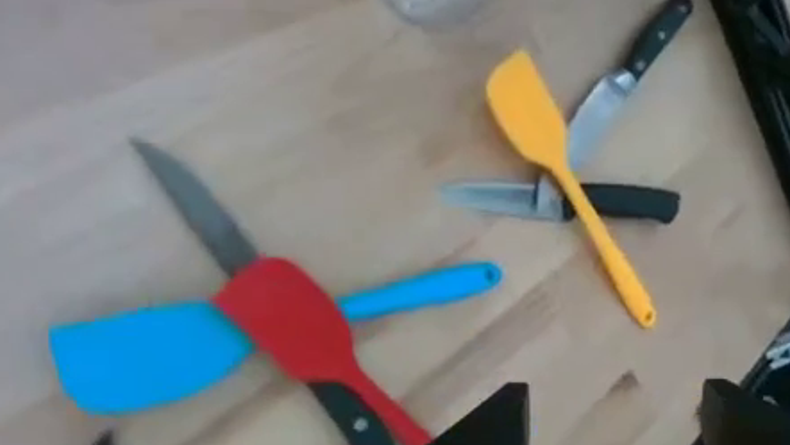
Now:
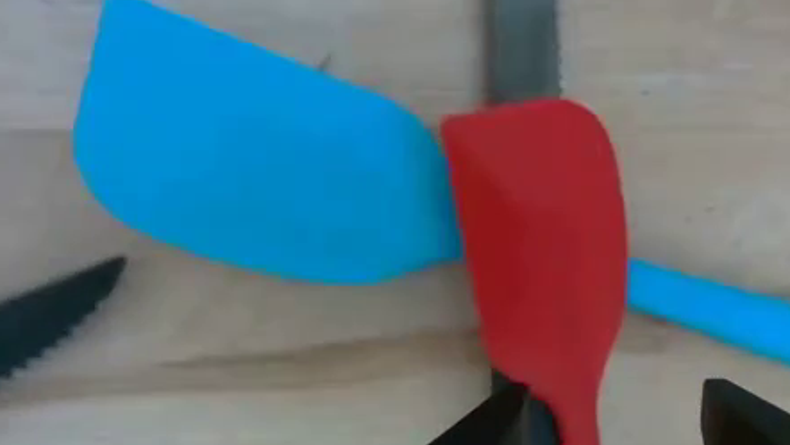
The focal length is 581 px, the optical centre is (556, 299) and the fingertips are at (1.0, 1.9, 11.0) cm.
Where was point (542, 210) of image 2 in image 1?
[276, 307]
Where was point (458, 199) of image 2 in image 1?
[237, 323]
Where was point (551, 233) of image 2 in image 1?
[286, 313]
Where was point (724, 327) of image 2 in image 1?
[413, 300]
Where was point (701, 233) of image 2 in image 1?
[372, 266]
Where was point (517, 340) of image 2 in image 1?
[302, 363]
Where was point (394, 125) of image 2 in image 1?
[192, 312]
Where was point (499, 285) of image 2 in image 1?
[277, 346]
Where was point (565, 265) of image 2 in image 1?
[301, 321]
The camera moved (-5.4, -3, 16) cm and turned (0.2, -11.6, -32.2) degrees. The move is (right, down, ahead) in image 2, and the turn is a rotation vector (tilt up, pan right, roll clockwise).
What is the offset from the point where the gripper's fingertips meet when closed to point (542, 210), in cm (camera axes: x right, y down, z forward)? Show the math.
Match in image 1: (276, 307)
Lens distortion: small
Without the rotation = (276, 307) rotated by (-0.2, 11.6, 32.2) degrees = (439, 199)
Disparity in x = 439 - 542 = -103 px
Pixels from centre = 439 - 556 = -117 px
Depth = (focal length × move right - pixels from centre × move ahead) / disparity = (581 × (-5.4) - (-117) × 16) / (-103) = (-3137.4 - (-1872)) / (-103) = -1265.4 / (-103) = 12.3 cm
Right of the camera = (x - centre x) × depth / focal length = (542 - 556) × 12.3 / 581 = -0.3 cm
Down from the camera = (y - centre y) × depth / focal length = (210 - 299) × 12.3 / 581 = -1.9 cm
From the fingertips = (right, down, depth) - fingertips = (-0.3, -1.9, 12.3) - (1.0, 1.9, 11.0) = (-1.3, -3.8, 1.3) cm
Between the fingers? no
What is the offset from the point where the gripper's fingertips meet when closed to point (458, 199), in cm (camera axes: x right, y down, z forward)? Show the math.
Match in image 1: (237, 323)
Lens distortion: too large to triangulate
Estimated depth ≈ 11.3 cm
Right of the camera = (x - centre x) × depth / focal length = (458 - 556) × 11.3 / 581 = -1.9 cm
Down from the camera = (y - centre y) × depth / focal length = (199 - 299) × 11.3 / 581 = -1.9 cm
From the fingertips = (right, down, depth) - fingertips = (-1.9, -1.9, 11.3) - (1.0, 1.9, 11.0) = (-2.9, -3.8, 0.3) cm
Between the fingers? no
